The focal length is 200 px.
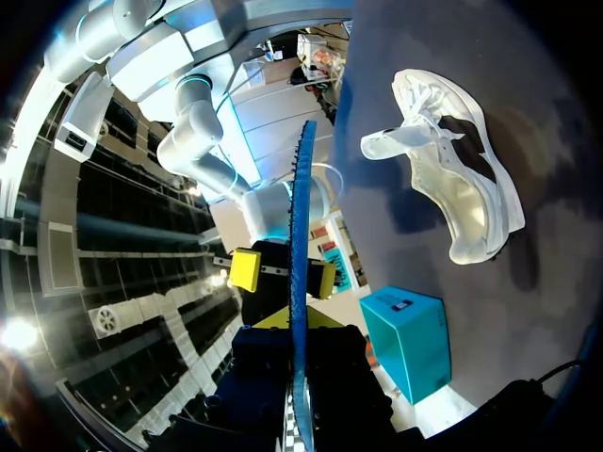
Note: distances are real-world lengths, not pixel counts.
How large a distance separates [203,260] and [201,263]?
184mm

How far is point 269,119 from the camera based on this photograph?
234.5 centimetres

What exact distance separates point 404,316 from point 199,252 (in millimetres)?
7126

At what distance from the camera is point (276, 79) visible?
2362mm

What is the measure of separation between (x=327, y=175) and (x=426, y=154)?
883mm

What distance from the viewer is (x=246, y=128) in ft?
7.61

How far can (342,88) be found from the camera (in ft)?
1.53

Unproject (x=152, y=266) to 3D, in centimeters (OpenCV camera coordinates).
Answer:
(-396.0, 96.8, 421.3)

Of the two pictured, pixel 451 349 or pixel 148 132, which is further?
pixel 148 132

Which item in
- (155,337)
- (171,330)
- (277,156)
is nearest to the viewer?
(277,156)

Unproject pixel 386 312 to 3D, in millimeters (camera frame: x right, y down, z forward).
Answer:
(239, 224, 479)

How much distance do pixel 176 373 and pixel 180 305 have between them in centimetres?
201.2

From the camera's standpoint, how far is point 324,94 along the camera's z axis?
2.29 meters

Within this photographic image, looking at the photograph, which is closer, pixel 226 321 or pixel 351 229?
pixel 351 229

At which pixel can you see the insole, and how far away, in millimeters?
[299,216], 74 millimeters

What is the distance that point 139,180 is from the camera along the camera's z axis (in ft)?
14.43

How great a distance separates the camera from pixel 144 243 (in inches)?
164.48

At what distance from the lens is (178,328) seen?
13.940 ft
